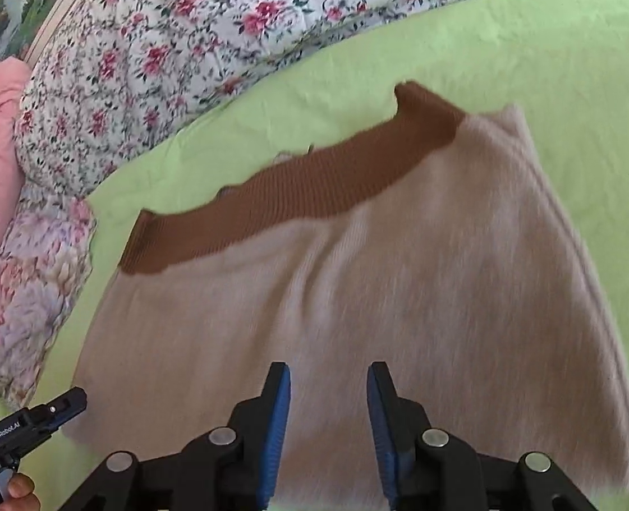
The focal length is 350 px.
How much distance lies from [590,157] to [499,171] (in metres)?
0.07

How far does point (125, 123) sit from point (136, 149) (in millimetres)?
54

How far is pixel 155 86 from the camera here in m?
0.41

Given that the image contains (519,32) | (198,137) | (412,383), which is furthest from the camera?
(198,137)

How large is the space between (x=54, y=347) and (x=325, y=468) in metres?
0.59

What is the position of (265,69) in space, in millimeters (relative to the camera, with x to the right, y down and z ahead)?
(-62, -232, 384)

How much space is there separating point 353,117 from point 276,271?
0.646 ft

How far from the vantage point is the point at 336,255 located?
21.4 centimetres

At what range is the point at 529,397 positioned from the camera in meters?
0.10

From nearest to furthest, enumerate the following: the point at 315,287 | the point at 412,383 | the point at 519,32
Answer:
the point at 412,383 < the point at 315,287 < the point at 519,32

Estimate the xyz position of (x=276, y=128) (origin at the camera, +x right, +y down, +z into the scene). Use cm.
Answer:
(-4.5, -14.9, 38.3)

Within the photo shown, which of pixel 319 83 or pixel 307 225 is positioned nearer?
pixel 307 225

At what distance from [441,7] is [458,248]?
1.008 feet

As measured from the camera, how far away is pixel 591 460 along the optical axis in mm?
72

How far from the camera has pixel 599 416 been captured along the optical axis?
7.8 cm

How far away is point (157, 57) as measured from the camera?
376 millimetres

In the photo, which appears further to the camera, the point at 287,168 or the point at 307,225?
the point at 287,168

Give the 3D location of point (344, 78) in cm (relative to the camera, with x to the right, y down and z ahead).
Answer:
(3.1, -19.6, 34.5)

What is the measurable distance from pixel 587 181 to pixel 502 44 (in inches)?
8.19

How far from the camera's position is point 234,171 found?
0.40 metres

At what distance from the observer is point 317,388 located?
17.3cm

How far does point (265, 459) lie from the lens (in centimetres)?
7.2

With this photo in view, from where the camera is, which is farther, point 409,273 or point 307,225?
point 307,225
